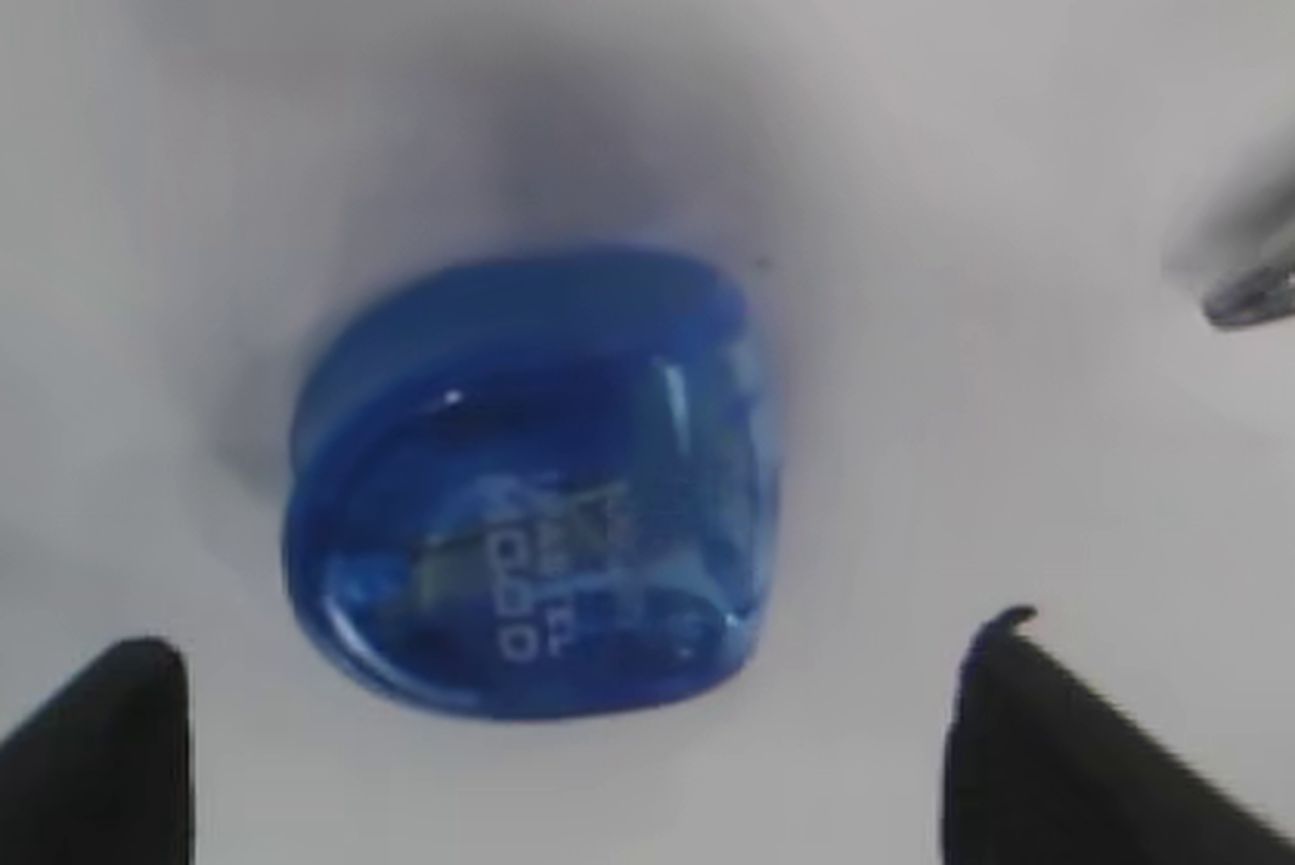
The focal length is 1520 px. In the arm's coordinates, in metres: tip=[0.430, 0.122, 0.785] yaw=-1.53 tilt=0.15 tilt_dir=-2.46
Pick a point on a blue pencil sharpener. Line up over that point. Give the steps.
Blue pencil sharpener: pixel (543, 472)
Where the gripper would land: (569, 715)
Error right in the image ~ -0.002 m
Error up in the image ~ 0.022 m
Image right, in the arm's axes = (cos(yaw), sin(yaw)) = (cos(-1.53), sin(-1.53)) = (0.041, -0.999)
Image up, in the arm's axes = (-sin(yaw), cos(yaw)) = (0.999, 0.041)
Move = error right * image right + error up * image up = -0.002 * (0.041, -0.999) + 0.022 * (0.999, 0.041) = (0.022, 0.003) m
New position = tip + move = (0.430, 0.122) + (0.022, 0.003) = (0.452, 0.125) m
Length of the move = sqrt(0.022**2 + 0.003**2) = 0.022 m
Already lined up (within 0.02 m)? 0.022 >= 0.02, so no
